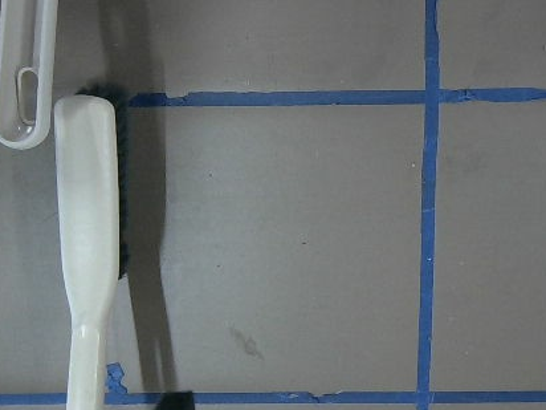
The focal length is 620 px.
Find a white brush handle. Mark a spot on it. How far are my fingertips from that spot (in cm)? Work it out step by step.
Where the fingertips would meet: pixel (377, 402), depth ≈ 16.0 cm
White brush handle: pixel (86, 147), depth ≈ 39.7 cm
Ahead = object depth − fingertip depth = 39.7 − 16.0 = 23.7 cm
Right of the fingertips ≈ -17.0 cm
Down from the fingertips ≈ -7.9 cm
Straight-line distance = √(ahead² + right² + down²) = √(23.7² + (-17.0)² + (-7.9)²) = 30.2 cm
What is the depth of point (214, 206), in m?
0.459
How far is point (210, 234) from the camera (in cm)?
46.4
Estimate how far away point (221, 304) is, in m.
0.476
